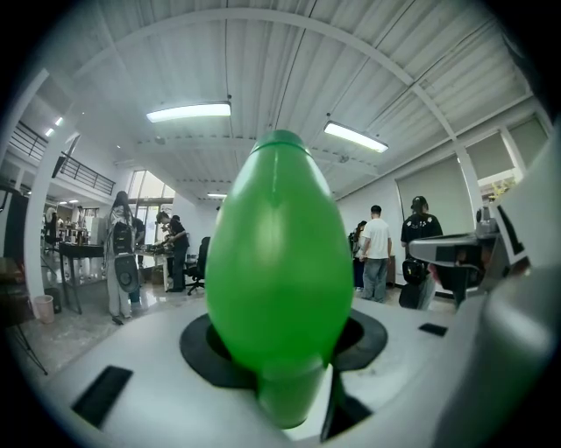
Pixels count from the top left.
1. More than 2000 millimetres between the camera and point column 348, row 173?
yes
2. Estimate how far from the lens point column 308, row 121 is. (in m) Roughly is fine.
1.77 metres
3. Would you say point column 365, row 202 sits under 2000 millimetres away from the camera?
no
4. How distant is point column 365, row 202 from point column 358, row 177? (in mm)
797 millimetres
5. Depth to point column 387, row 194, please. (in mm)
2903 millimetres
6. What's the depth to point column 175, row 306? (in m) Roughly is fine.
1.56 metres
